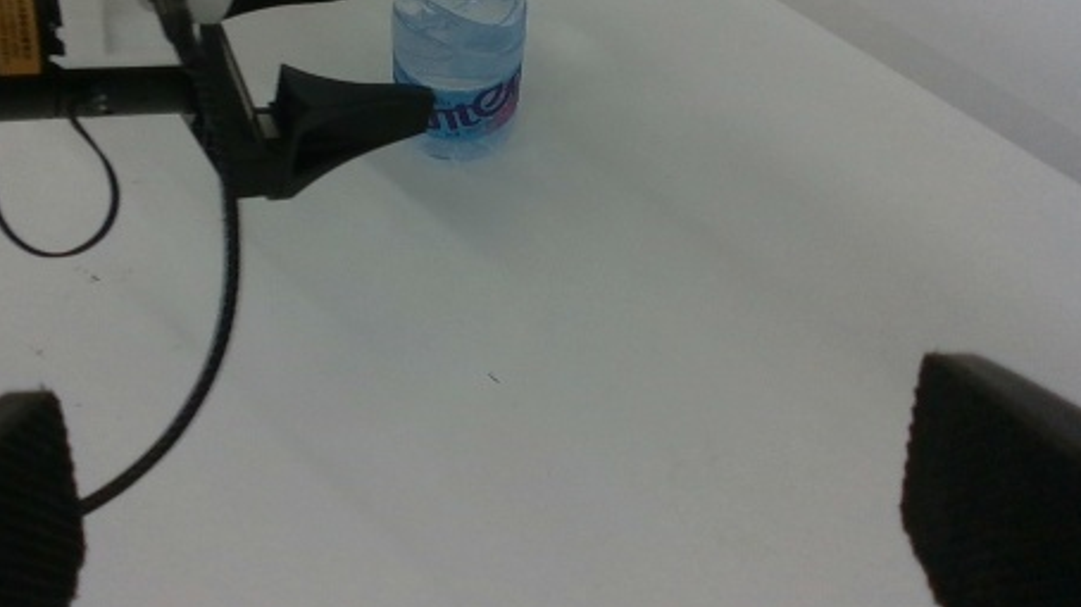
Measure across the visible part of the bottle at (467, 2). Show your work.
Real span ≈ 6.1 cm
Edge pixels: (394, 2), (525, 2)
Apparent span = 525 - 394 = 131 px
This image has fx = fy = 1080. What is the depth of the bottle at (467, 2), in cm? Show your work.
Depth = focal length · real span / apparent span = 1080 · 6.1 / 131 = 50.3 cm
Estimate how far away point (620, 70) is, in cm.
61.6
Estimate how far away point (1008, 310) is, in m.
0.544
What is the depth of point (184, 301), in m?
0.522
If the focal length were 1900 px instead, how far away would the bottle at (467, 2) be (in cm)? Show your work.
Depth = focal length · real span / apparent span = 1900 · 6.1 / 131 = 88.5 cm
